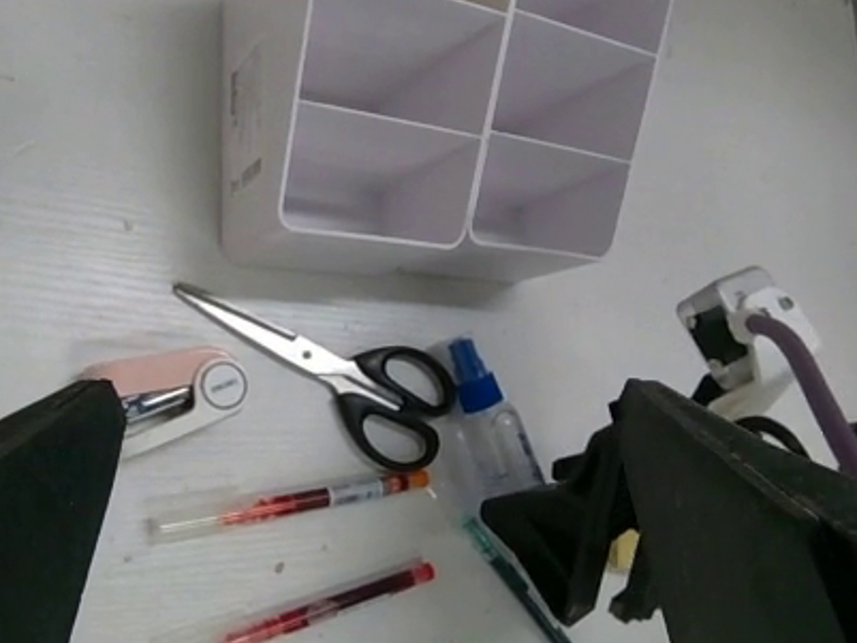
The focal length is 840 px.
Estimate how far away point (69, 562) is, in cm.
12.7
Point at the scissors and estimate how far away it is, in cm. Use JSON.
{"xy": [364, 389], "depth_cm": 42.7}
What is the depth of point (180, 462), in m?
0.376
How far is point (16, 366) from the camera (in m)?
0.348
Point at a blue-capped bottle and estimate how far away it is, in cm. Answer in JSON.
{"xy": [507, 466], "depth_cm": 44.8}
